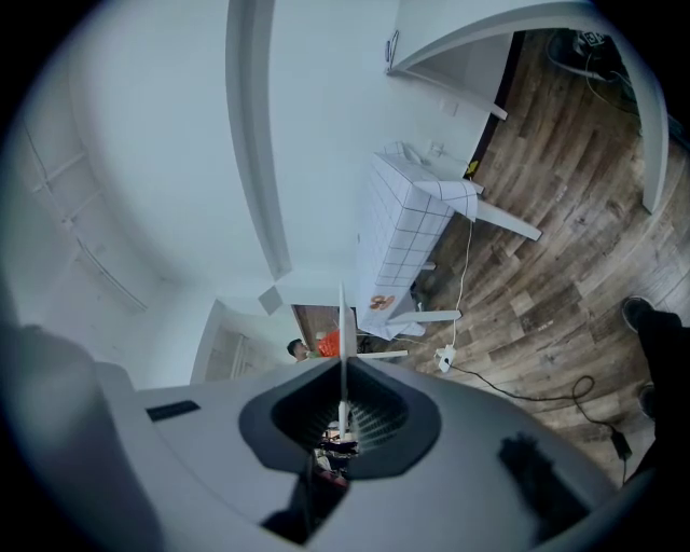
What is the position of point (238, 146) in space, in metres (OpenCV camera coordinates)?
(-0.575, -0.686, 0.638)

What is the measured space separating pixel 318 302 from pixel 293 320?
2.852 feet

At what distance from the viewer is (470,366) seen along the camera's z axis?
81.6cm

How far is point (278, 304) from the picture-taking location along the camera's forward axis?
1.702 metres

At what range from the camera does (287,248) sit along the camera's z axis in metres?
1.364

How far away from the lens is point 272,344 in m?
3.312

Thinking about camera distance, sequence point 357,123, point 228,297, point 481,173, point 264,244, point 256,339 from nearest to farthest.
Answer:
point 357,123 → point 481,173 → point 264,244 → point 228,297 → point 256,339

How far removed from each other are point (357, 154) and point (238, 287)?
1.513 meters

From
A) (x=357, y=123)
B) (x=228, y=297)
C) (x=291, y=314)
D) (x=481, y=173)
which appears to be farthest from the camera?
(x=291, y=314)

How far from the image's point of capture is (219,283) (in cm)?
143.3

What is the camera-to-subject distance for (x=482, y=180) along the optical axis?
77.9cm

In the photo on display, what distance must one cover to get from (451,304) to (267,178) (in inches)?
60.74

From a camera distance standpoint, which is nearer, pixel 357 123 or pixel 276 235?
pixel 357 123

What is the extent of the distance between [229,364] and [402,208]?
420.9cm

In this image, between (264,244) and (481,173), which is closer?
(481,173)

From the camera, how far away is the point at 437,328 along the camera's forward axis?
47.89 inches

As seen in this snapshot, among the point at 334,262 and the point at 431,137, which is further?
the point at 334,262

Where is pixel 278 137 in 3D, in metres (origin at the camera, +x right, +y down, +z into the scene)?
(-0.380, -0.766, 0.711)

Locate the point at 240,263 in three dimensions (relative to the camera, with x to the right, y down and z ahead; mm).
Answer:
(-924, -96, 1277)

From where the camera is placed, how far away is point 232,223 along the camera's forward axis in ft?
3.161

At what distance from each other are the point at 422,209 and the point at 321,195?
0.807 m

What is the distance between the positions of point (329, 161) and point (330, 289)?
1075mm

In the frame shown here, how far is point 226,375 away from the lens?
107.11 inches
